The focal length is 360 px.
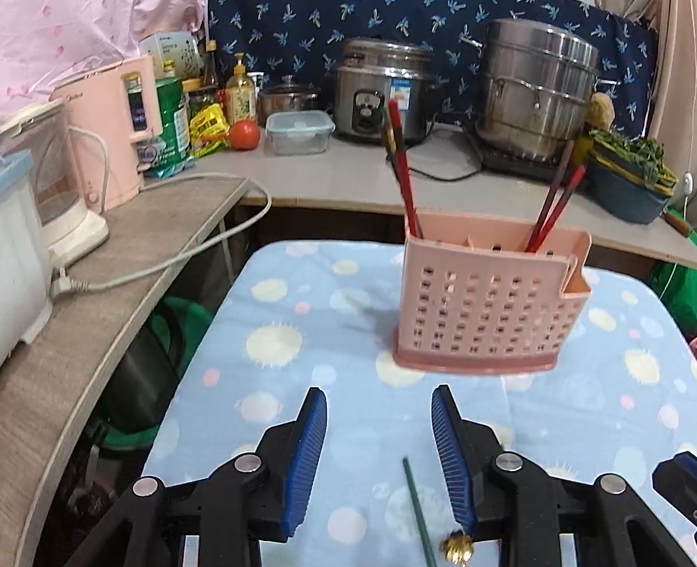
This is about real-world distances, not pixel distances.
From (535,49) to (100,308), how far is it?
83.8cm

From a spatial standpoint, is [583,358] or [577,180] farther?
[583,358]

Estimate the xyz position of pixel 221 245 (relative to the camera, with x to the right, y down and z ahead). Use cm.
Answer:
(-23.5, -7.2, 62.6)

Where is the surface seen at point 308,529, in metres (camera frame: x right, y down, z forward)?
(-0.035, 0.186, 0.223)

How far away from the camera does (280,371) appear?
34.7 cm

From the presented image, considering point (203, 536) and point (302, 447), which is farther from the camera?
point (302, 447)

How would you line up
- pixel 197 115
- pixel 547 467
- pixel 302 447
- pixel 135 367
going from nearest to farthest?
pixel 302 447 → pixel 547 467 → pixel 135 367 → pixel 197 115

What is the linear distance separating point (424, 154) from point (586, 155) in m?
0.411

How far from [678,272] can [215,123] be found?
1293 millimetres

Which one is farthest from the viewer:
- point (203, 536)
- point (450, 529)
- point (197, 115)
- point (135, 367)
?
point (197, 115)

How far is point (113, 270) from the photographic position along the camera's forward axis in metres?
0.368

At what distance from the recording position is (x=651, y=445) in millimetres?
240

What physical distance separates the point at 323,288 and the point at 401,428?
0.214 meters

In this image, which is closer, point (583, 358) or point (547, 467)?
point (547, 467)

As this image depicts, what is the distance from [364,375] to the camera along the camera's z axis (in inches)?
13.57

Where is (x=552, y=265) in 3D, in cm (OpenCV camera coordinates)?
(16.6, -1.7, 25.6)

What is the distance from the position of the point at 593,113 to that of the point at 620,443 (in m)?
0.826

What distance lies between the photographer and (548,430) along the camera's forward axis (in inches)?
10.92

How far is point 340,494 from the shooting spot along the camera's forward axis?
24.7 centimetres

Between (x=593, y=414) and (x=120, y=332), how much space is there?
482 millimetres

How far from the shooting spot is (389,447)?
11.04 inches

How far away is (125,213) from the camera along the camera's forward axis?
491 millimetres

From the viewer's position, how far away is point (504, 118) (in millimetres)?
663
